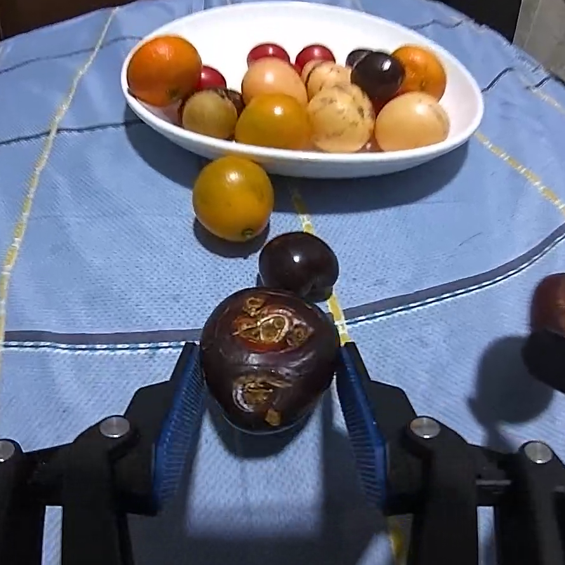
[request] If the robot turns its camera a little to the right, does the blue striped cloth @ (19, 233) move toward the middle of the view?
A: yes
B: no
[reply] B: no
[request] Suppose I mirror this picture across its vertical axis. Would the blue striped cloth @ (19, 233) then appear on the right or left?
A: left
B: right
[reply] B: right
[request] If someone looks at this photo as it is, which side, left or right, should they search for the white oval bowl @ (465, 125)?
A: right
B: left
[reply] A: right
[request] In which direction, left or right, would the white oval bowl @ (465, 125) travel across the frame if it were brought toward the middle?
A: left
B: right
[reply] A: left
